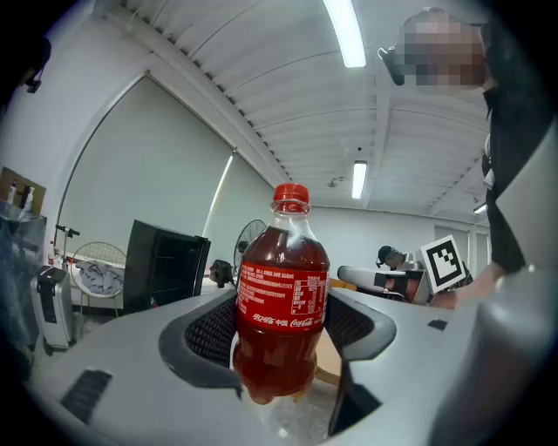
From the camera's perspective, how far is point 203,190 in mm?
1692

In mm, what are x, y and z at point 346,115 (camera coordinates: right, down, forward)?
(900, -1436, 1341)

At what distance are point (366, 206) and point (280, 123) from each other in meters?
3.13

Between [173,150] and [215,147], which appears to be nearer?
[173,150]

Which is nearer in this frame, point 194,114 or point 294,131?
point 194,114

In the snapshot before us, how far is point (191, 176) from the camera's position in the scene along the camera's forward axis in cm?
149.9

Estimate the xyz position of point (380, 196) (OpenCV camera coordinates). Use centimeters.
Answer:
(259.2, -67.9, 282.8)

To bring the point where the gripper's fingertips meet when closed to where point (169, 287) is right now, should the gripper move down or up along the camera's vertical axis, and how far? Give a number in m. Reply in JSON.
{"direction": "down", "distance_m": 0.388}

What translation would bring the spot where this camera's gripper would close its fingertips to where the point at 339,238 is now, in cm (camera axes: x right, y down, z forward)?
(176.4, 39.5, 350.8)

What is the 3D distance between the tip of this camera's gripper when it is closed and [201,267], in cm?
97.5

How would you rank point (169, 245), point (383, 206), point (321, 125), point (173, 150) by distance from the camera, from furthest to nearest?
point (383, 206) > point (321, 125) > point (173, 150) > point (169, 245)

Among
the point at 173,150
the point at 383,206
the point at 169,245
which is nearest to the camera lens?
the point at 169,245

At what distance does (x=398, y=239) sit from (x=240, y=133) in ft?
14.94

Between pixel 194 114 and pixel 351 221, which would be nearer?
pixel 194 114

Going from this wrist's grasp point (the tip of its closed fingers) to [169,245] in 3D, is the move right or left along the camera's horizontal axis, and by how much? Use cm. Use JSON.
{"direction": "left", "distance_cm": 68.7}

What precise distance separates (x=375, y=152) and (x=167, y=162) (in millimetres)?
2862

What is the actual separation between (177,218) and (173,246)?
951mm

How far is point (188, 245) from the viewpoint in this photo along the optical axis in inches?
31.56

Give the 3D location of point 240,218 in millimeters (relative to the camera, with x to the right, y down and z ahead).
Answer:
(-723, -89, 2392)

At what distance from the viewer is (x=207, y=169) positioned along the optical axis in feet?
5.53

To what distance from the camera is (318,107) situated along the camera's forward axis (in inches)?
53.30

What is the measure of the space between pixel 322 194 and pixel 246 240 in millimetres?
2934

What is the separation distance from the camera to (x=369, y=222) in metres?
3.37

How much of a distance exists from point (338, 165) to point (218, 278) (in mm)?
2925

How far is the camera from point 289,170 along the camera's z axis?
2979mm

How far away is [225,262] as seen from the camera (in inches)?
77.68

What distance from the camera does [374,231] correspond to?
3.25 metres
